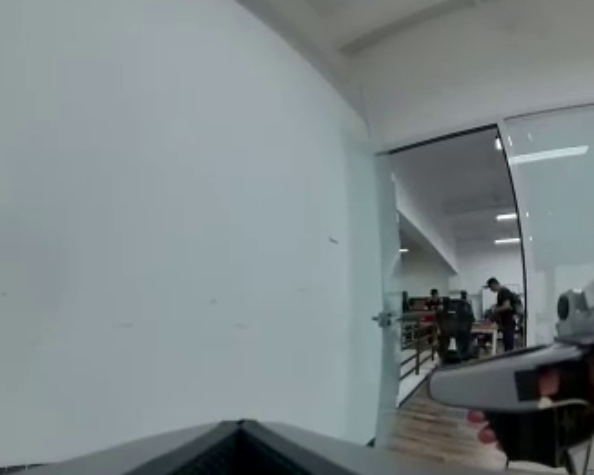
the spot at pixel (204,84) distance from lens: 88.9 centimetres
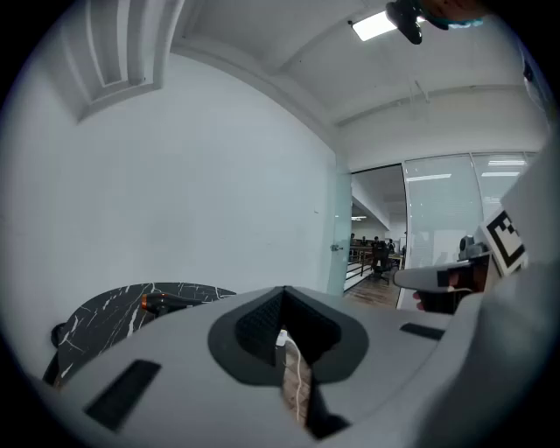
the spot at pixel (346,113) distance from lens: 180.8 centimetres
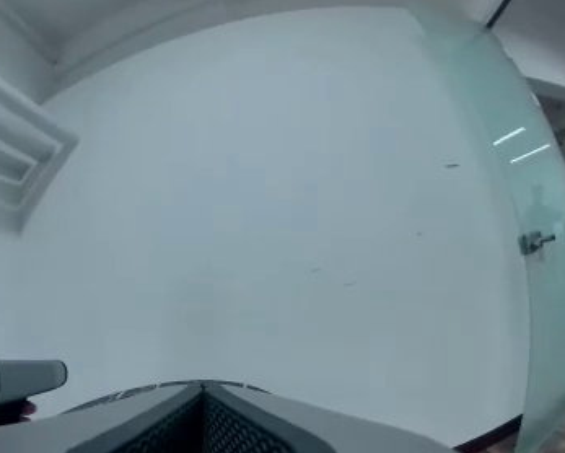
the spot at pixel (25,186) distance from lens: 90.2 centimetres
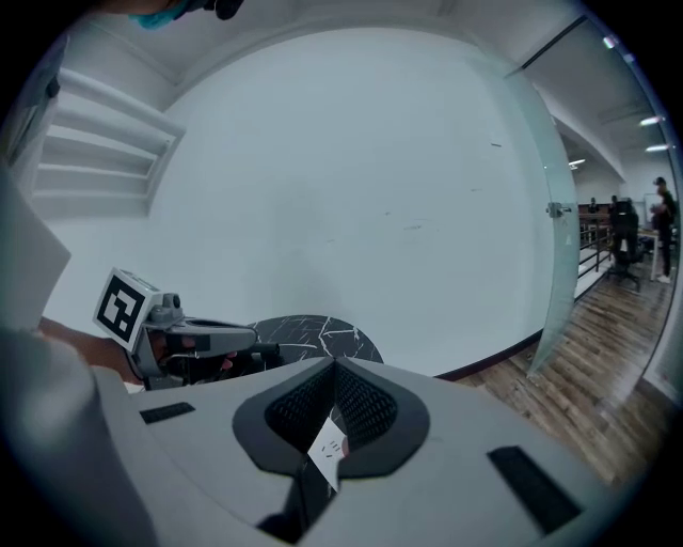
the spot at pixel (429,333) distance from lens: 75.0 centimetres
